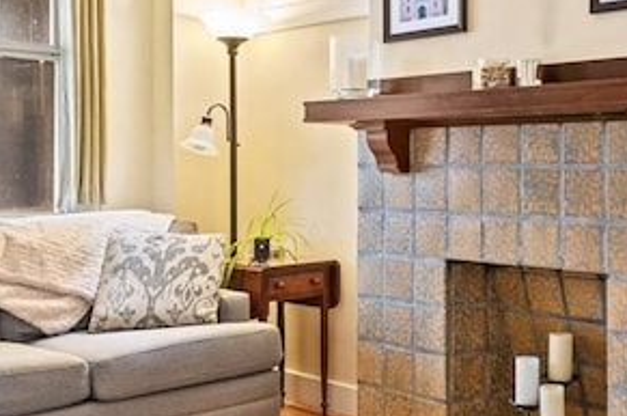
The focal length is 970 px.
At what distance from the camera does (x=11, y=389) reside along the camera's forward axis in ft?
10.2

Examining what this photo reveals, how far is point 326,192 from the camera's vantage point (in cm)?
430

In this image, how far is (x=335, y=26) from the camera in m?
4.21

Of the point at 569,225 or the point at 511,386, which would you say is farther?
the point at 511,386

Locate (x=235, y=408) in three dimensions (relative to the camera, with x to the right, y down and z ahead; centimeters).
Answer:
(-27, 72, 358)

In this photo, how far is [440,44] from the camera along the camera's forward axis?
130 inches

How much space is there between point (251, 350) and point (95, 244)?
73cm

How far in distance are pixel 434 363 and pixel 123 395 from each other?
3.37 ft

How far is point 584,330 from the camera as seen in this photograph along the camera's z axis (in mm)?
3103

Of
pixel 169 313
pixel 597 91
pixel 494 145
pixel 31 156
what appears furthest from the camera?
pixel 31 156

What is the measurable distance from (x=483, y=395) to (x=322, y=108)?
1150mm

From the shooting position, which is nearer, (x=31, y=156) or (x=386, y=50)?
(x=386, y=50)

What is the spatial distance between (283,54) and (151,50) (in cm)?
65

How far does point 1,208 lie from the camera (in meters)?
4.36

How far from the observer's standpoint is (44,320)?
3.65 metres

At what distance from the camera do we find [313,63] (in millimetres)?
4335

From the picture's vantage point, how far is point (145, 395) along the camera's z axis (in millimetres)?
3390

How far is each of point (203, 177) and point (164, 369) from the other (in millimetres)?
1494

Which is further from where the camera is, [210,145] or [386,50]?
[210,145]

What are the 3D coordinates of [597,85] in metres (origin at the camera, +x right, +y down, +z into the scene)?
(0.76, -0.33, 2.50)

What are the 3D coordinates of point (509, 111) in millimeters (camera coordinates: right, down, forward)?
(573, -284, 2782)

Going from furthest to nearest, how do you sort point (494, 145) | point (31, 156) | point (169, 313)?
1. point (31, 156)
2. point (169, 313)
3. point (494, 145)

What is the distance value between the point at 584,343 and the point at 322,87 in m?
1.75
